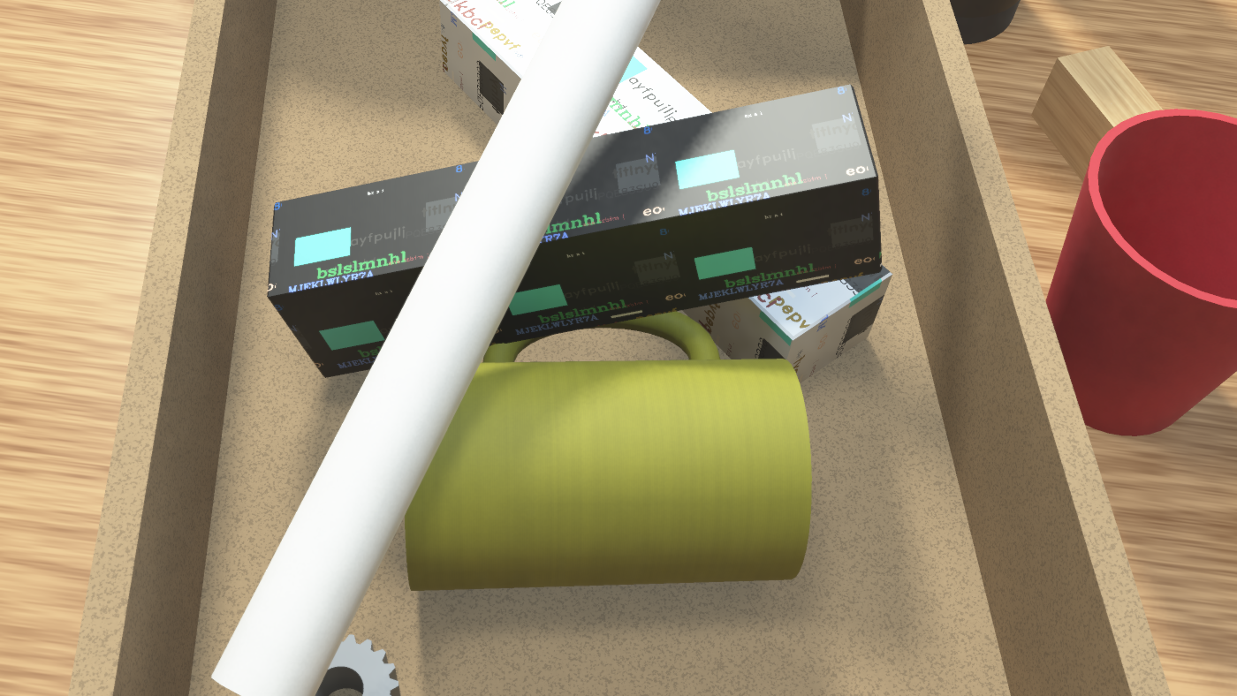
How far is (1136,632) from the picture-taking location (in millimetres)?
325

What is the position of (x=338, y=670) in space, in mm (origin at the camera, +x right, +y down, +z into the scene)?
(-78, 90, 364)

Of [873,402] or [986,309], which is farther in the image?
[873,402]

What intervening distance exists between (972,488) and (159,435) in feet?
0.811

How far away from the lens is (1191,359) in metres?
0.399

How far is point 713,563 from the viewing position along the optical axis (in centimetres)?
36.6

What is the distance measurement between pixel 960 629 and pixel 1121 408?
0.097 meters

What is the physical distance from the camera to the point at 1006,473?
39.0 centimetres

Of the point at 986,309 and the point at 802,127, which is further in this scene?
the point at 986,309

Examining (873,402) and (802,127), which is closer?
(802,127)

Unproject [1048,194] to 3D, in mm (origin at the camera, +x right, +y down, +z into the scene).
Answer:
(170, -61, 514)

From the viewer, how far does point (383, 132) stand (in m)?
0.503

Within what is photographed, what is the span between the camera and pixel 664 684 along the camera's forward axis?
0.383 metres

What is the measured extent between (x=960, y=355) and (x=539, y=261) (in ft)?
0.481

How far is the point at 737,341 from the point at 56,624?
230 mm

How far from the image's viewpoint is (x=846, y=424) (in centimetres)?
44.1

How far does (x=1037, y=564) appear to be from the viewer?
0.369 m
